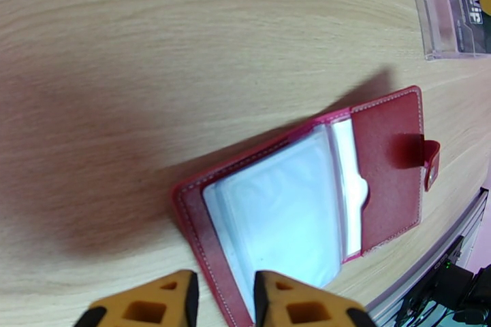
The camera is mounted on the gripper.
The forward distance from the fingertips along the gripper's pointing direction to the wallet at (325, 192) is 49 millimetres.
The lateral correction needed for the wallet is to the right.
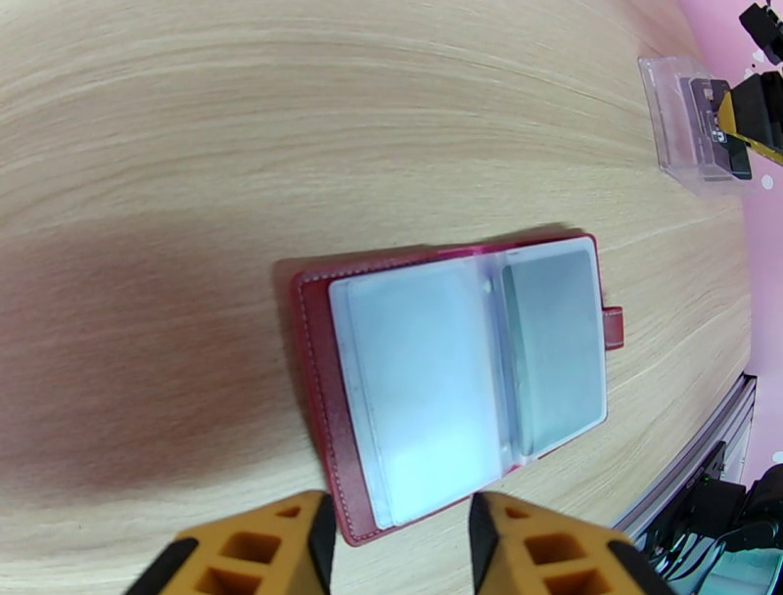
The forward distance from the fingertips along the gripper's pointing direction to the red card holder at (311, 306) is 56 millimetres.
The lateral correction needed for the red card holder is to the left.
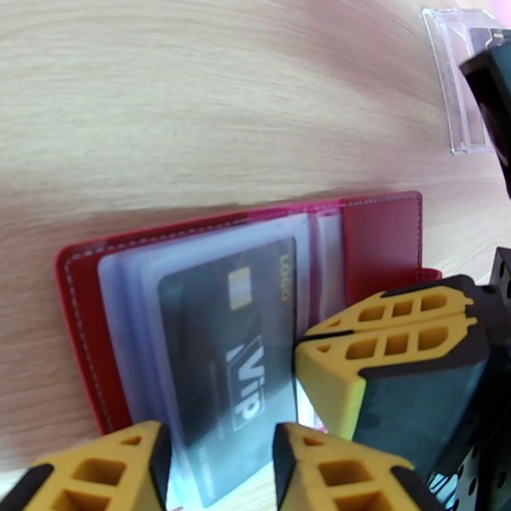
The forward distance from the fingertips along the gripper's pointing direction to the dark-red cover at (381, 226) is 74 millimetres.
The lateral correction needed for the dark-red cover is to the right.
